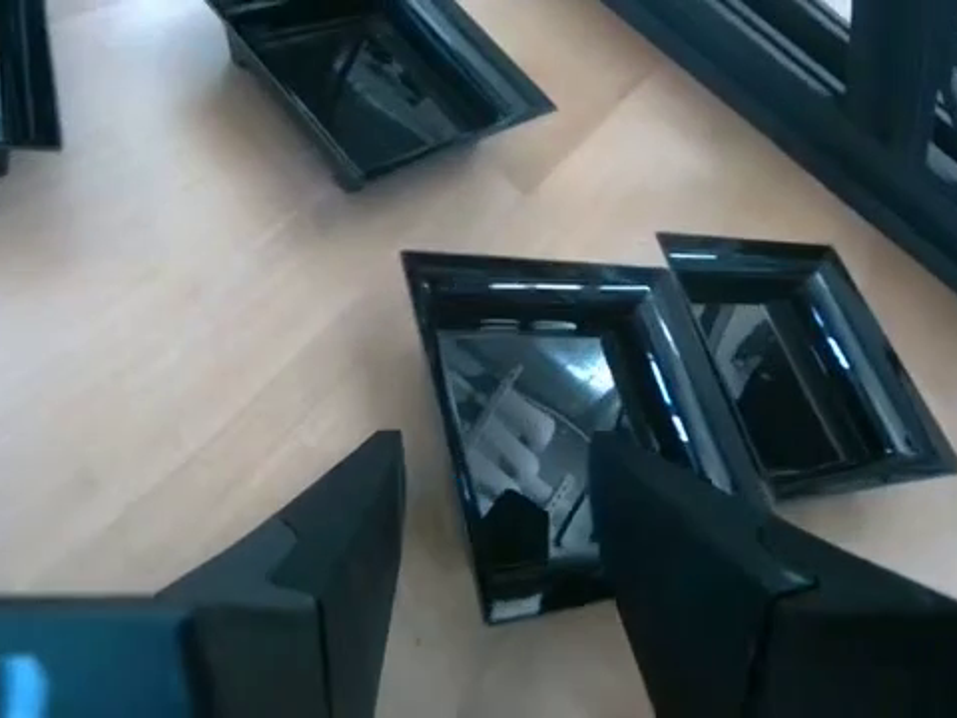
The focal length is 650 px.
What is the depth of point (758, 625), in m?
0.06
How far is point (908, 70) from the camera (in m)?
0.18
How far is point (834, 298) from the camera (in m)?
0.15
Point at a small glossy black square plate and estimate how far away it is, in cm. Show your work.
Location: (844, 431)
Endpoints: (726, 240), (871, 485)
Apparent size = sqrt((871 - 726)^2 + (485 - 240)^2) = 285 px
Real size: about 5.9 cm
Distance = focal length * real size / apparent size = 650 * 5.9 / 285 = 13.5 cm
